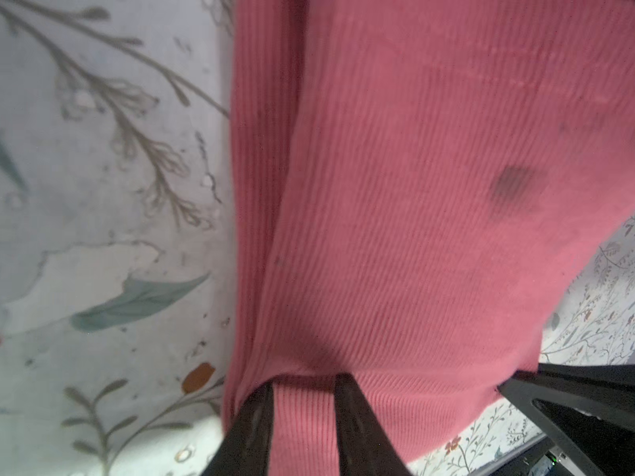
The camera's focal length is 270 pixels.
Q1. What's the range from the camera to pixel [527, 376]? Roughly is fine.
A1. 6 in

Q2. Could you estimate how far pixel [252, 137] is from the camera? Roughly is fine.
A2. 3 in

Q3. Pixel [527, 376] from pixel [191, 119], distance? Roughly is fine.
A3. 8 in

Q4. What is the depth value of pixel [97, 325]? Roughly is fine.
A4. 3 in

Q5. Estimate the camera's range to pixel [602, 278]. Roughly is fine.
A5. 10 in

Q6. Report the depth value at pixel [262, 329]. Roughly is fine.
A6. 3 in

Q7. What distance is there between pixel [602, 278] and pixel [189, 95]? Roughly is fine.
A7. 13 in

